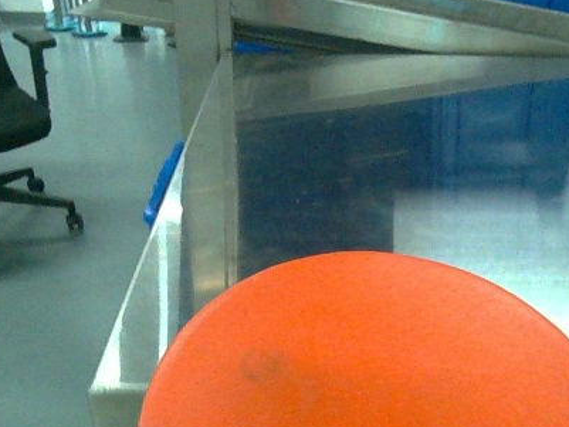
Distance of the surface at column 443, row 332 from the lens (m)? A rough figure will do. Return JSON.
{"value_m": 0.07}
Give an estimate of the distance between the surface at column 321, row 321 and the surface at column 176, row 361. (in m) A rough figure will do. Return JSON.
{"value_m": 0.02}
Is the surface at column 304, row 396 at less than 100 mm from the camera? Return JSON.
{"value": true}
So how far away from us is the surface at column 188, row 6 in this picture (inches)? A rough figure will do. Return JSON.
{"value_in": 26}
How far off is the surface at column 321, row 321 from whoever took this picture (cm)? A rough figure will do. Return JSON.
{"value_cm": 7}
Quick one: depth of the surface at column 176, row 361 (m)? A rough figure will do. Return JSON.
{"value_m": 0.07}
